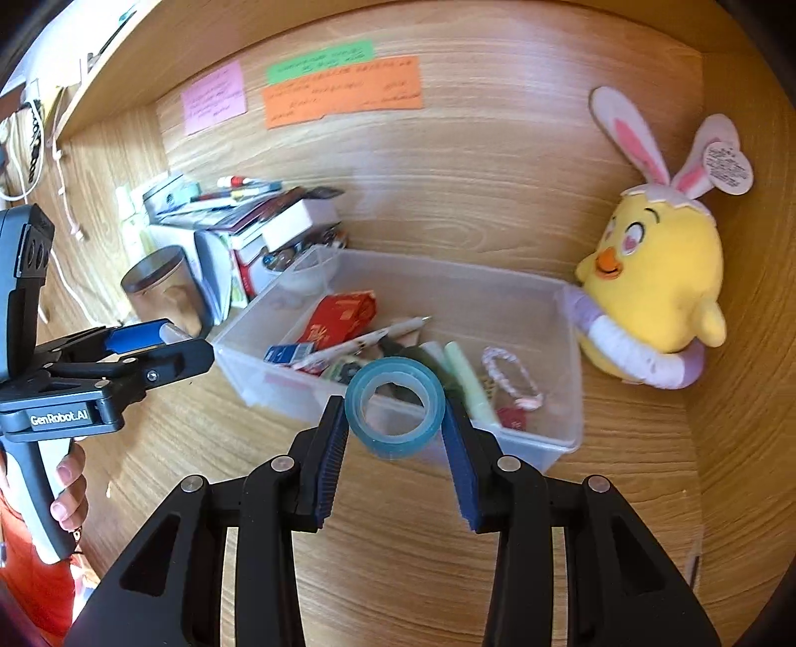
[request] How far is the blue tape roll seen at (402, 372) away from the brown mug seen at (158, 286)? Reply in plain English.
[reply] About 291 millimetres apart.
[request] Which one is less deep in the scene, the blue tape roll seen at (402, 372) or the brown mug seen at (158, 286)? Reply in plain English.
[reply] Looks like the blue tape roll.
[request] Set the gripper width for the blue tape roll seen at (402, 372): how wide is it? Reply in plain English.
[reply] Best guess: 37 millimetres.
